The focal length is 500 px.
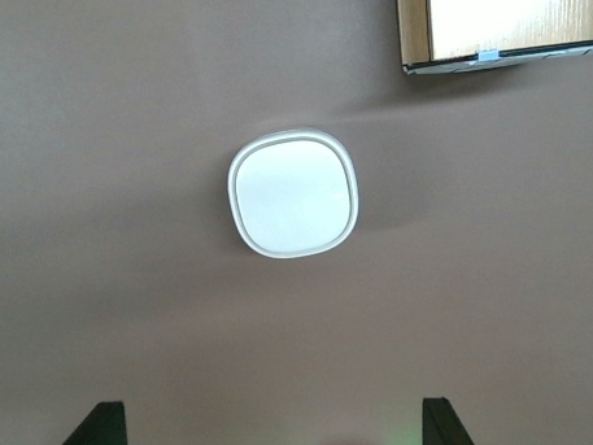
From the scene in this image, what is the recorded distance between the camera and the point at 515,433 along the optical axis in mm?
748

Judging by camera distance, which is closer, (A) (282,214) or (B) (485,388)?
(A) (282,214)

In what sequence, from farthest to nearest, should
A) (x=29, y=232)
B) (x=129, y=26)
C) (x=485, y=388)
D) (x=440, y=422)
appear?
(x=485, y=388) > (x=29, y=232) > (x=129, y=26) > (x=440, y=422)

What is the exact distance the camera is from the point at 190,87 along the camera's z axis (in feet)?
2.07

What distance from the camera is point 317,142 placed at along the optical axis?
50.7cm

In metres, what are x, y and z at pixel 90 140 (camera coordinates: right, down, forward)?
(-0.266, -0.106, 0.650)

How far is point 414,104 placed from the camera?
630mm

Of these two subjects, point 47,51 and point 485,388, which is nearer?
point 47,51

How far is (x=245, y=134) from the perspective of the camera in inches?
25.35

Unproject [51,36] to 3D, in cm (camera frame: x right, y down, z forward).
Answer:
(-30.2, -22.9, 61.9)

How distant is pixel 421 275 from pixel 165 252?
0.35m

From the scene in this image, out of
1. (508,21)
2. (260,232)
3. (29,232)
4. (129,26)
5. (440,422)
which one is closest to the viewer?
(440,422)

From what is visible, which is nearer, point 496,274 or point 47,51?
point 47,51

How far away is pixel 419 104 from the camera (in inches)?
24.79

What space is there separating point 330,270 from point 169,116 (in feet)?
0.96

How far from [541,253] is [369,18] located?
0.39 meters

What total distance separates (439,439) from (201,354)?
2.128ft

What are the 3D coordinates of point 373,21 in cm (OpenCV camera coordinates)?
(9.4, -24.6, 60.6)

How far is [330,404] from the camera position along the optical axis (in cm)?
74.0

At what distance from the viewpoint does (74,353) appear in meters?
0.73

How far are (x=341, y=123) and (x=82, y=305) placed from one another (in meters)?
0.44

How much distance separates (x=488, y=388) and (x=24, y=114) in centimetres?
74.4

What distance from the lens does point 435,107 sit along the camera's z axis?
63.0 centimetres
